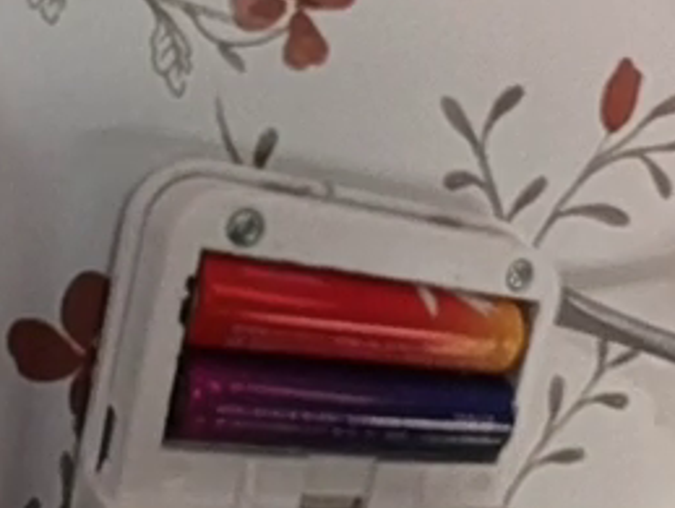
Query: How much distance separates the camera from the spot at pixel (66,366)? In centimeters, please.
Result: 9.7 cm
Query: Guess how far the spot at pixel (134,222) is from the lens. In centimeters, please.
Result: 9.6 cm
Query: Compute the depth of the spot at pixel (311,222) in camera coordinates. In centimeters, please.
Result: 9.1 cm
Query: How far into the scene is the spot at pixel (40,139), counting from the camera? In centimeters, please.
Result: 9.1 cm
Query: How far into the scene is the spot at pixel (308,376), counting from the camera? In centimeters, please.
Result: 9.4 cm
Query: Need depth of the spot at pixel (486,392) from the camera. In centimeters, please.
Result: 10.6 cm
